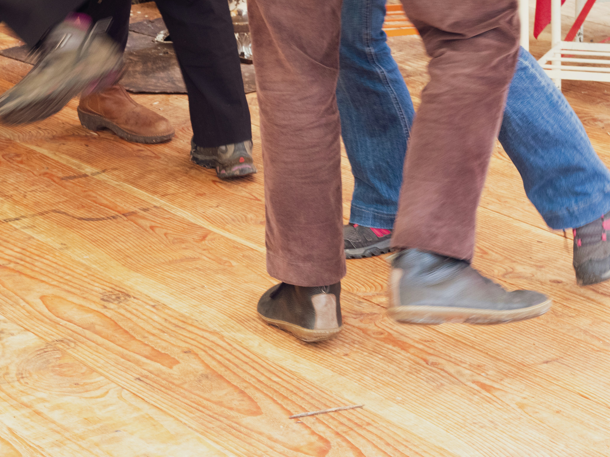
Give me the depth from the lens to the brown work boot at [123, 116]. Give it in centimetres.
317.3 centimetres
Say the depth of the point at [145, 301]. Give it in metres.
2.334 metres
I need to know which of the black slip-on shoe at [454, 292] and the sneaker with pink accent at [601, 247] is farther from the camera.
The sneaker with pink accent
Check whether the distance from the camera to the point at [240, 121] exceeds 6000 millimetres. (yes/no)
No
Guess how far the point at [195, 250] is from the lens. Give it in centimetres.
253.8 centimetres
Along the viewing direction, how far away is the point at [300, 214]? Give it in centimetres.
208.0 centimetres
